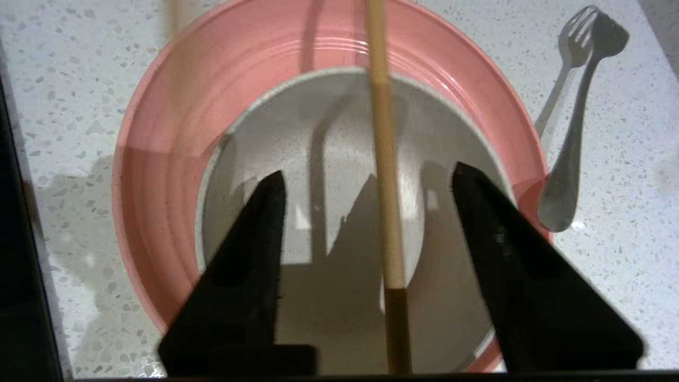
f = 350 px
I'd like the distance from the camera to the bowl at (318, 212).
Approx. 0.161 m.

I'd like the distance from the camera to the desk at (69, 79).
Approx. 0.149 m.

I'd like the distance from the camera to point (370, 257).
Approx. 0.162 m.

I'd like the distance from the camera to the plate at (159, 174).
Approx. 0.141 m.

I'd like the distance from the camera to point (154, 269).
Approx. 0.128 m.

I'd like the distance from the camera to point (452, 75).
Approx. 0.175 m.

